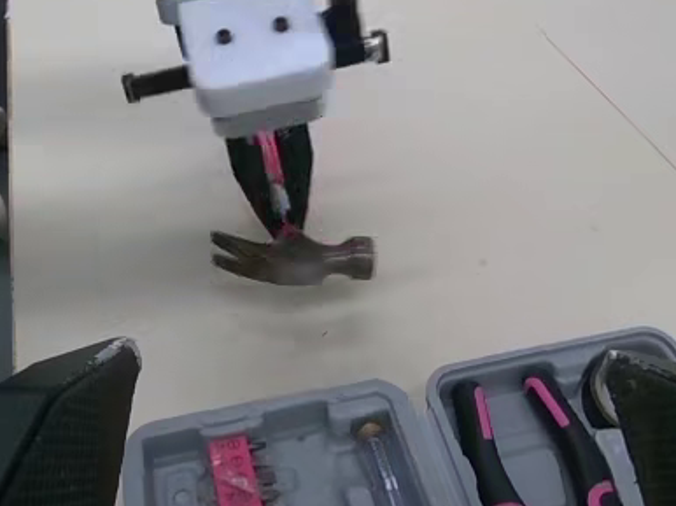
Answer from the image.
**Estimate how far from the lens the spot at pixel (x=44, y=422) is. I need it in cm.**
I'd say 6.6cm.

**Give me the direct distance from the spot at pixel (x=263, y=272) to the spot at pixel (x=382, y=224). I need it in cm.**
Around 8.2cm, point to point.

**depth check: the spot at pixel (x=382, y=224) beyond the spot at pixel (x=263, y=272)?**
yes

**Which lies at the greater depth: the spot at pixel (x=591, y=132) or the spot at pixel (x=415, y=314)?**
The more distant is the spot at pixel (x=591, y=132).

